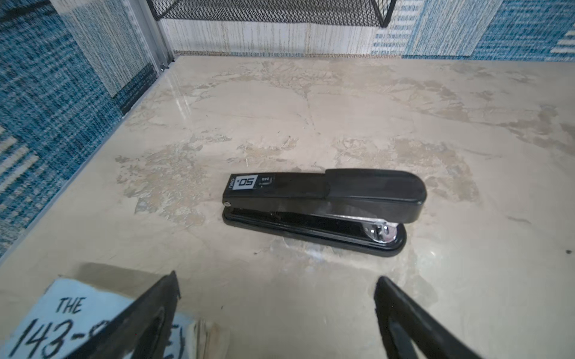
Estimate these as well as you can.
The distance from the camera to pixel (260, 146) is 0.24m.
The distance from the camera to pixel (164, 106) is 0.30m.
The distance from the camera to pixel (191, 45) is 0.43m.
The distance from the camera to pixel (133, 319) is 0.07m.
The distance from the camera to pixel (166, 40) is 0.42m.
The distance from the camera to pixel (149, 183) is 0.21m.
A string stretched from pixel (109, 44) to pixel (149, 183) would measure 0.28m.
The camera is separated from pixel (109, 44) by 0.33m.
